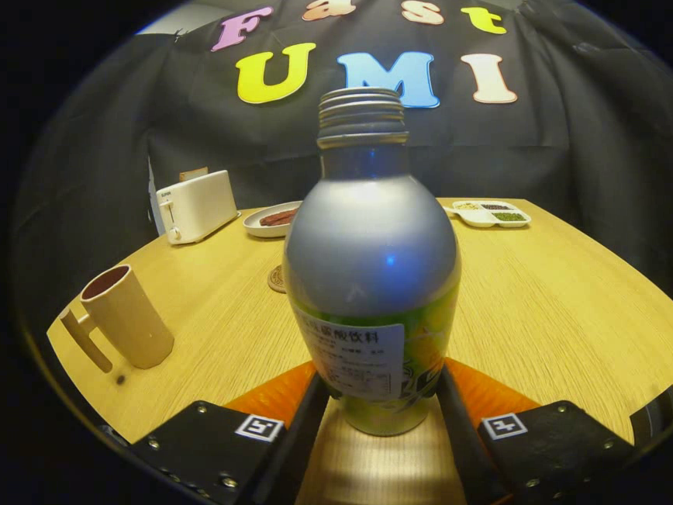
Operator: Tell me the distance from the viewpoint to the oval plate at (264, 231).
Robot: roughly 0.481 m
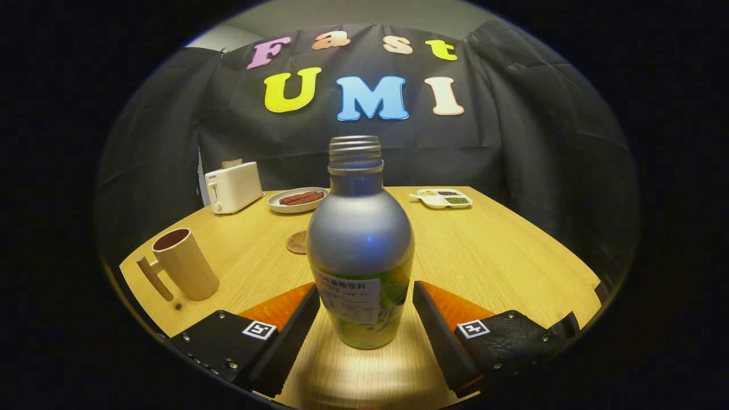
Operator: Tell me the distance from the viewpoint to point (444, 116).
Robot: roughly 0.650 m
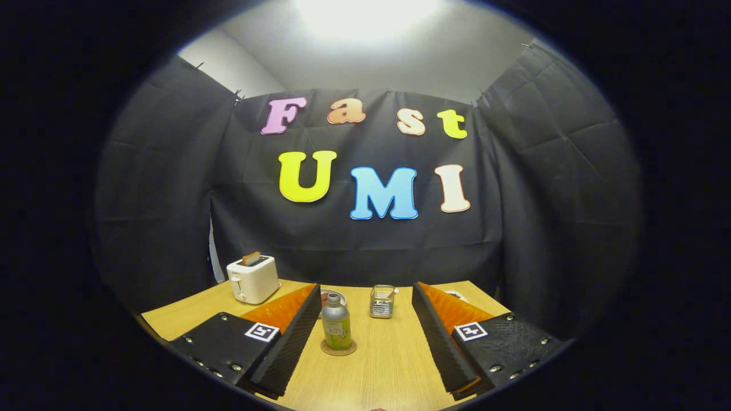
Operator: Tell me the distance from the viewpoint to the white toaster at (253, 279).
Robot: roughly 0.498 m
